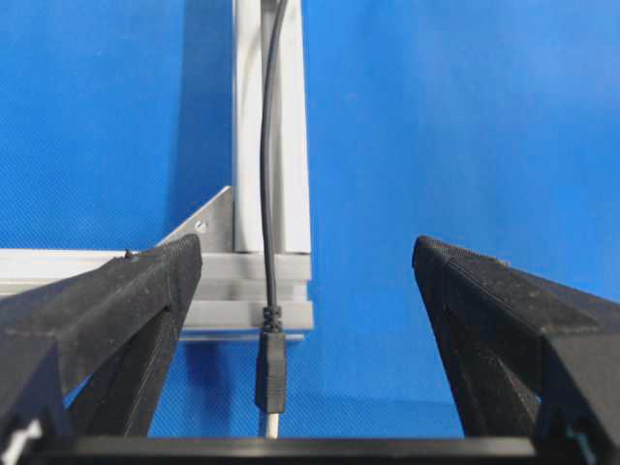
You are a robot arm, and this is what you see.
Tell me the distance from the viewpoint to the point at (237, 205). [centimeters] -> The distance from the camera to the point at (237, 205) is 24.6 cm.
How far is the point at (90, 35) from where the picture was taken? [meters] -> The camera is separated from the point at (90, 35) by 0.290 m.
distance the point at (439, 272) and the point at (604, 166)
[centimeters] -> The distance separating the point at (439, 272) and the point at (604, 166) is roughly 23.2 cm.
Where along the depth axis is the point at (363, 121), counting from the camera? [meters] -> The camera is separated from the point at (363, 121) by 0.303 m.
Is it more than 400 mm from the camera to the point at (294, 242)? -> no
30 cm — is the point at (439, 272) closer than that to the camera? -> yes
